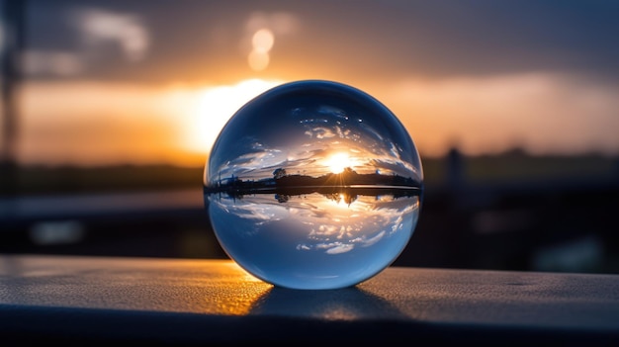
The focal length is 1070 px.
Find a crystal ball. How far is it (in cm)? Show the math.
Pixel: (312, 185)
Edge pixels: (204, 189), (421, 183)
Span in the image = √((421 − 204)² + (189 − 183)²) = 217 px
Actual span ≈ 8.0 cm
Depth = focal length × actual span ÷ span in the image = 1070 × 8.0 ÷ 217 = 39.4 cm
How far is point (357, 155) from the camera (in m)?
0.39
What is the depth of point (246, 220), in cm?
39.2
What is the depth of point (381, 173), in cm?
39.2
